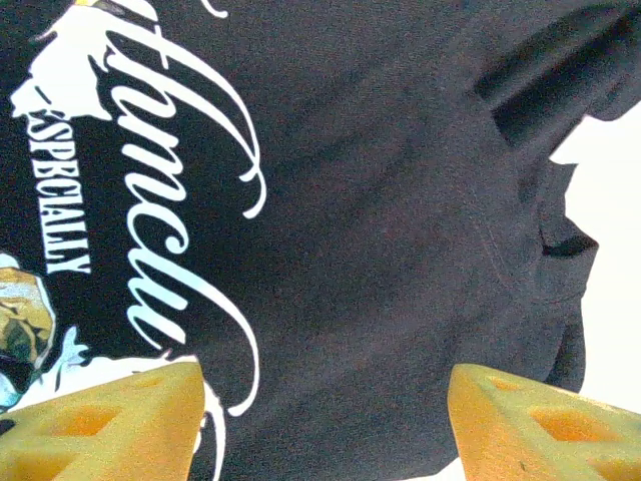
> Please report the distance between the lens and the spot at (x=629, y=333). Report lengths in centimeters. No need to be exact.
~28 cm
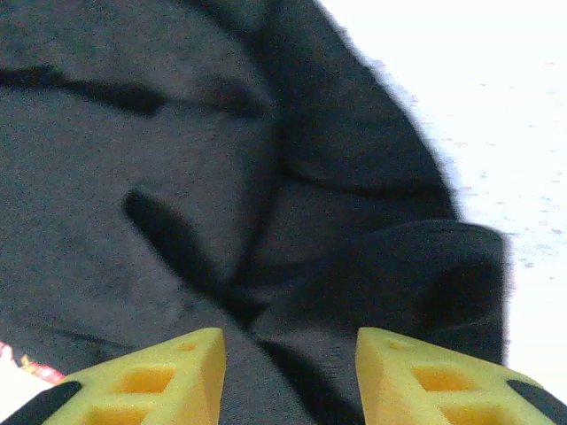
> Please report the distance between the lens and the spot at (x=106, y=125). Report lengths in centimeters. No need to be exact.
~14 cm
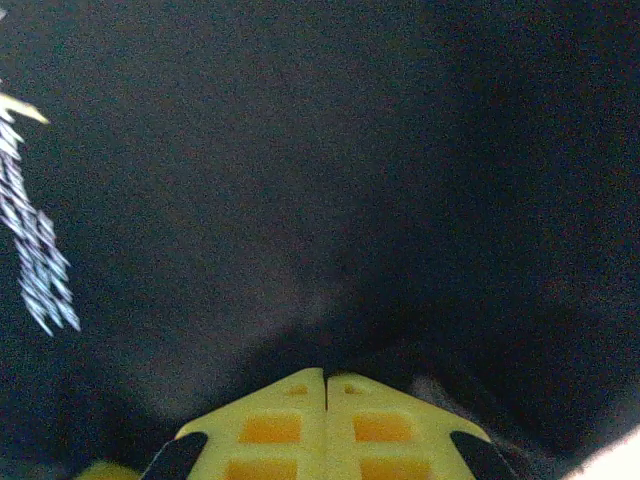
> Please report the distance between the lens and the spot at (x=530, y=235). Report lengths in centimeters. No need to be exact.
~10 cm
